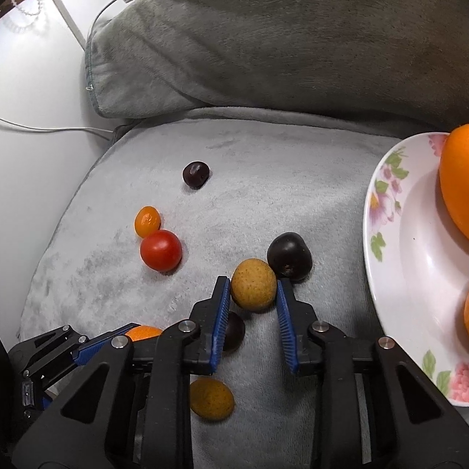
the small brownish round fruit at (253,282) how wide
(in millimetres) -> 24
Please compute the straight-line distance between the small brownish round fruit at (253,282) and the floral plate at (422,266). (in millimetres) -> 100
